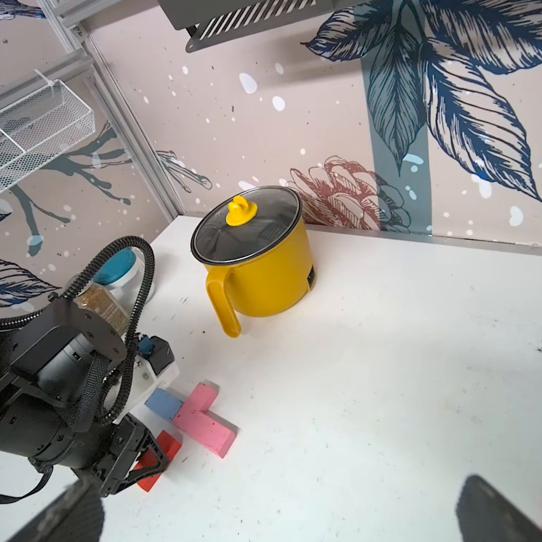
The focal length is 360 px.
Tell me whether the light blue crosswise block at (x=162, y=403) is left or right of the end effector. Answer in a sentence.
The side of the gripper that the light blue crosswise block at (x=162, y=403) is on is the left.
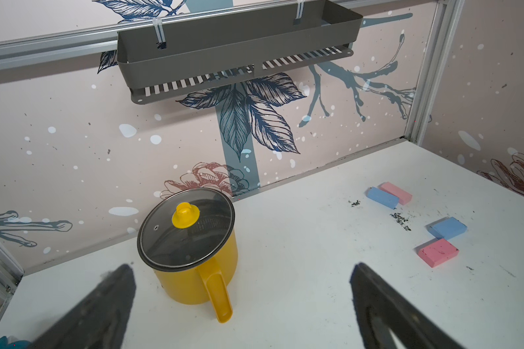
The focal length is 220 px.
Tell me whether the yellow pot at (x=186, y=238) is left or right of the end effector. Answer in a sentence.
The side of the gripper that the yellow pot at (x=186, y=238) is on is the left.
